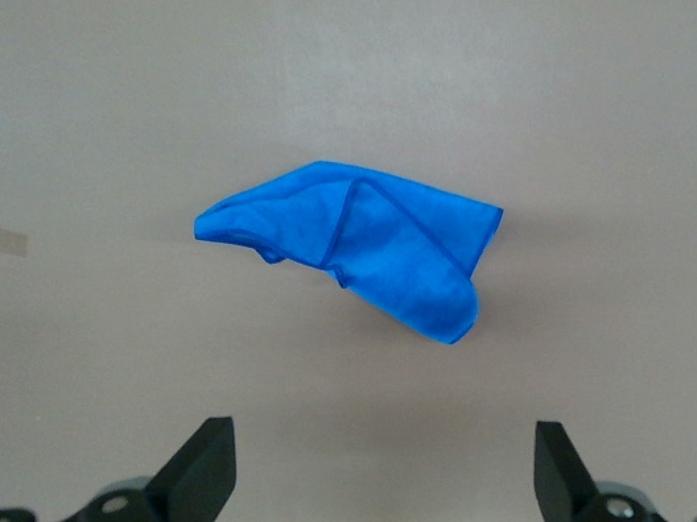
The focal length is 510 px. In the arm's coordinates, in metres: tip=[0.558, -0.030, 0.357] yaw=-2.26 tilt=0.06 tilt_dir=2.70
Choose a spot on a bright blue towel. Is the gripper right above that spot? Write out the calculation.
Bright blue towel: at (403, 243)
Spot straight below the gripper: (403, 246)
Error right in the image: about 0.000 m
Error up in the image: about 0.003 m
Image right, in the arm's axes = (cos(yaw), sin(yaw)) = (cos(-2.26), sin(-2.26)) = (-0.636, -0.772)
Image up, in the arm's axes = (-sin(yaw), cos(yaw)) = (0.772, -0.636)
Move = error right * image right + error up * image up = 0.000 * (-0.636, -0.772) + 0.003 * (0.772, -0.636) = (0.002, -0.002) m
Target = tip + move = (0.558, -0.030) + (0.002, -0.002) = (0.560, -0.032) m
Distance to move = sqrt(0.002^2 + (-0.002)^2) = 0.003 m
Lined up (within 0.02 m)? 0.003 < 0.02, so yes
